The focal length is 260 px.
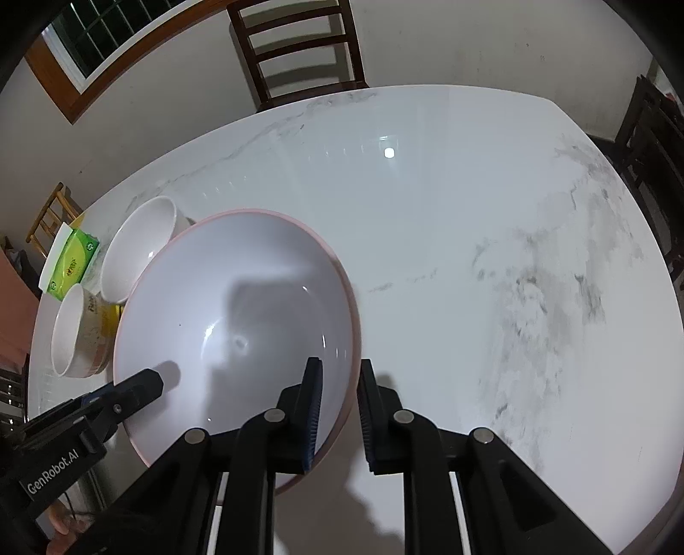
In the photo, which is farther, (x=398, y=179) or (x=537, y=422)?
(x=398, y=179)

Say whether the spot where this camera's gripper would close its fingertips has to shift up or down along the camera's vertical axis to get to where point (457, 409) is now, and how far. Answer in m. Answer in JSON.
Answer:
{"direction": "down", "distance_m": 0.037}

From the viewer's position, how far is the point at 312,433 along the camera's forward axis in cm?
7.5

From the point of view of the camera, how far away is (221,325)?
176 mm

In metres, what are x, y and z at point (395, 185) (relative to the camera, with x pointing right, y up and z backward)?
(0.054, 0.103, -0.226)

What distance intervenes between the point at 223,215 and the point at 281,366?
0.339 feet

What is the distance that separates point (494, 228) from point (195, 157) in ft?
1.388

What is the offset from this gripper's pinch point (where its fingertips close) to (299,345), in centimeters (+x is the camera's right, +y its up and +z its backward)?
(-2.6, 0.4, -4.0)

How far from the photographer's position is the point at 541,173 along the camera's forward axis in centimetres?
20.3

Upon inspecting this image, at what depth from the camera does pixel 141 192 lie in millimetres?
343

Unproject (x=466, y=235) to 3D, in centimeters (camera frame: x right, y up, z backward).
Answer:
(10.5, 4.9, -19.2)

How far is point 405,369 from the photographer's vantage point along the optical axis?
16.4 cm

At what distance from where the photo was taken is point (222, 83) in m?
0.645

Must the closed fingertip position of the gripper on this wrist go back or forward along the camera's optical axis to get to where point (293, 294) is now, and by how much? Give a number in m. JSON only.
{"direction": "forward", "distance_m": 0.036}

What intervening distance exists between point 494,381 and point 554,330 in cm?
6.8

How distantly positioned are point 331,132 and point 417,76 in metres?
0.809

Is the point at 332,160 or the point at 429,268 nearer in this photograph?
the point at 429,268

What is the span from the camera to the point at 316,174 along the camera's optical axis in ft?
0.822

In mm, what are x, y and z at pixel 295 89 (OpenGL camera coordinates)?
(-154, 751, -727)

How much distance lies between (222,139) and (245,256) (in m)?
0.314

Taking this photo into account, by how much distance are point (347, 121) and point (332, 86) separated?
1.967 ft

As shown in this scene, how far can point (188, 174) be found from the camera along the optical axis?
31.6 centimetres

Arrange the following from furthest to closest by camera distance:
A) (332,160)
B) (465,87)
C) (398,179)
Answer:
(465,87) > (332,160) > (398,179)

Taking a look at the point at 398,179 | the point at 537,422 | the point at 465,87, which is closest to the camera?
the point at 537,422

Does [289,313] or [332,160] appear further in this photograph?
[332,160]

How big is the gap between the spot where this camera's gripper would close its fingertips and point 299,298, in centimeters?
5.6

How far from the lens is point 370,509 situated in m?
0.130
